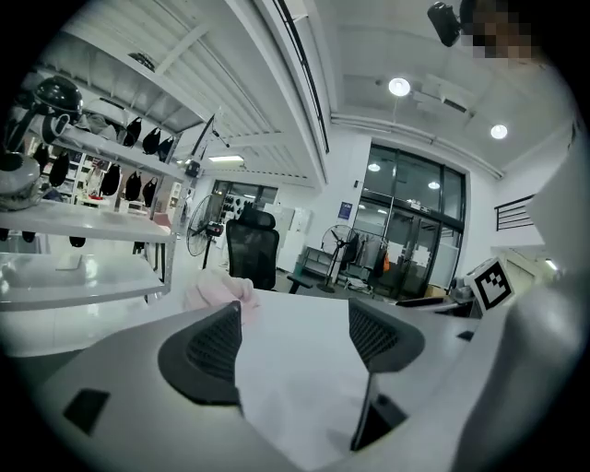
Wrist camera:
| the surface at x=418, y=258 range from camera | 118 in |
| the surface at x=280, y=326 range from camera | 14 in |
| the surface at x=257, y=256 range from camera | 45 in |
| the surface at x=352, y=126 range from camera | 131 in |
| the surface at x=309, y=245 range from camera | 143 in |
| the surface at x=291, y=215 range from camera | 137 in |
